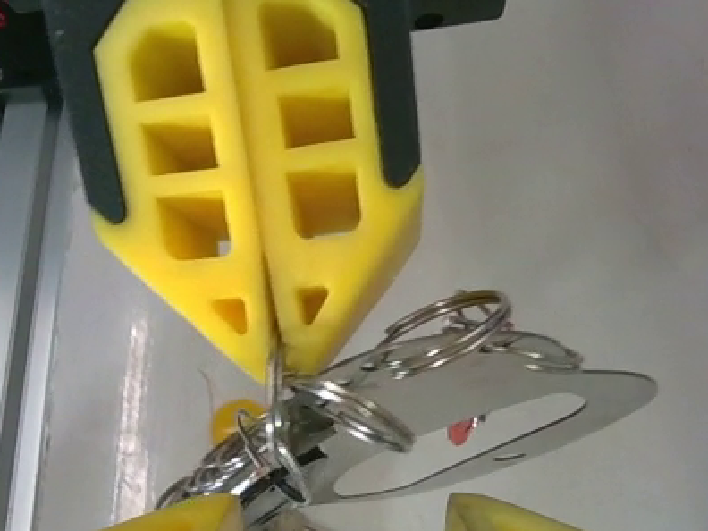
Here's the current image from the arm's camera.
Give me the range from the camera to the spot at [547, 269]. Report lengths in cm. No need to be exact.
29
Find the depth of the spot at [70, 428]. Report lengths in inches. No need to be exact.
11
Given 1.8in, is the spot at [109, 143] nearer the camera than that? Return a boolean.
False
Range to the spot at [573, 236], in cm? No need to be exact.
30
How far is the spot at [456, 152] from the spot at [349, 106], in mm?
223
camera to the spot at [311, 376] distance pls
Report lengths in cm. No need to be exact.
11
